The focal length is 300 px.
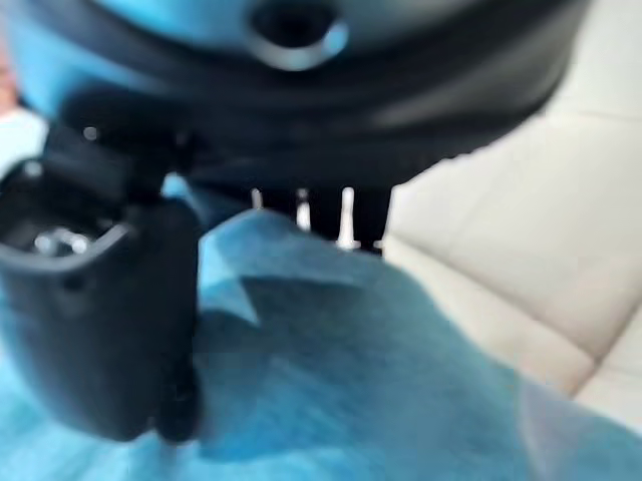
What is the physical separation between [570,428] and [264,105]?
0.094 m

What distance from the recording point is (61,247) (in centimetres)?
5.3

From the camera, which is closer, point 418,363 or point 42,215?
point 42,215

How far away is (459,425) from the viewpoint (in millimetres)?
68

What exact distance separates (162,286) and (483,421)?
2.99 inches

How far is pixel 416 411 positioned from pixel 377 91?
6.7cm

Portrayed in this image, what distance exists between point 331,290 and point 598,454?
2.65 inches

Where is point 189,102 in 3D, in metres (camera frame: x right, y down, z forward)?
(-0.023, -0.026, 0.053)

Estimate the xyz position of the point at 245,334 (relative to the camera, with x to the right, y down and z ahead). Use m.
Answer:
(-0.019, 0.021, 0.075)

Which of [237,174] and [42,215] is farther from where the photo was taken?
[237,174]

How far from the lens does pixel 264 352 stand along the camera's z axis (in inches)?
2.83

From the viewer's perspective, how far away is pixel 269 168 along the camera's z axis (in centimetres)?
7.4

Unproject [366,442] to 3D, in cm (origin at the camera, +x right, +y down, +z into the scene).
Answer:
(1.0, 4.2, 6.5)

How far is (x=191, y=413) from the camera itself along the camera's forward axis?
0.068 m

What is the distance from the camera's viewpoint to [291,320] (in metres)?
0.077

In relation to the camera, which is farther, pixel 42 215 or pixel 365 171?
pixel 365 171

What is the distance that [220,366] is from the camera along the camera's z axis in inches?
2.78

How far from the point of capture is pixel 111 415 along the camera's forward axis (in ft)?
0.206

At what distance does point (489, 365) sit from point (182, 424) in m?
0.075

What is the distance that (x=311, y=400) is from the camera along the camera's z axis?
67 millimetres
